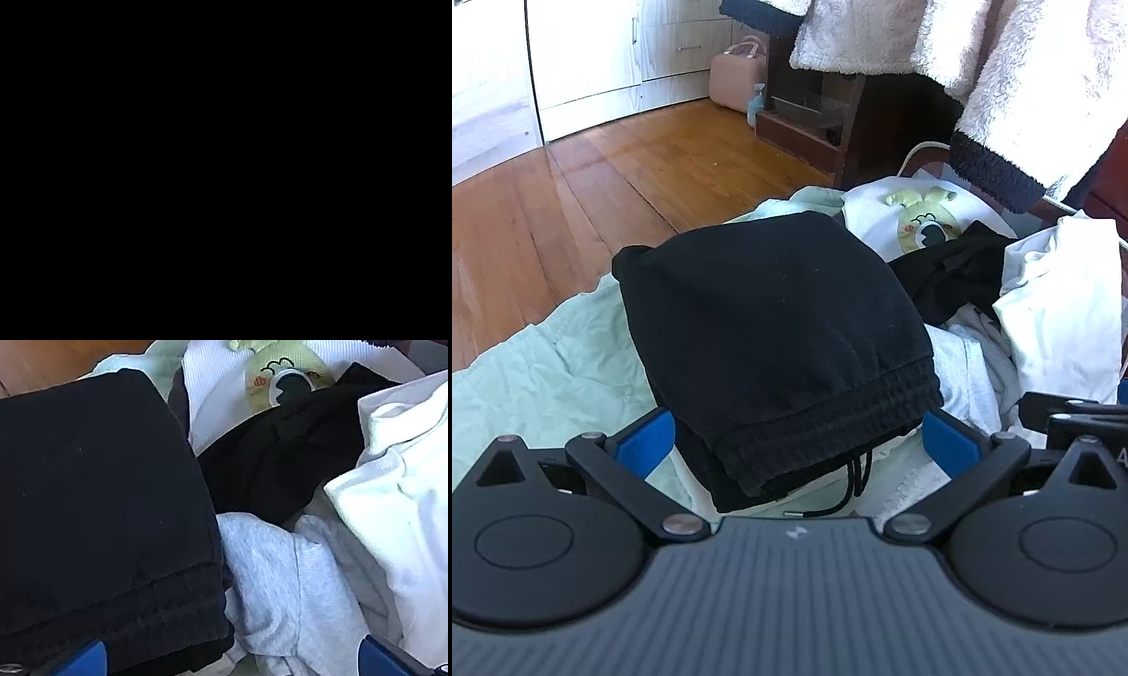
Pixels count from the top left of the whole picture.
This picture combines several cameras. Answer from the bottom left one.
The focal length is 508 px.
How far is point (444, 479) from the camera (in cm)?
34.2
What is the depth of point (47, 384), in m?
0.786
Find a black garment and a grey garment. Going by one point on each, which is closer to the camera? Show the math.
Black garment: at (273, 453), depth ≈ 43.2 cm
Grey garment: at (293, 602), depth ≈ 37.2 cm
Depths: 37.2 < 43.2
Answer: grey garment
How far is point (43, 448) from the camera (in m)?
0.401
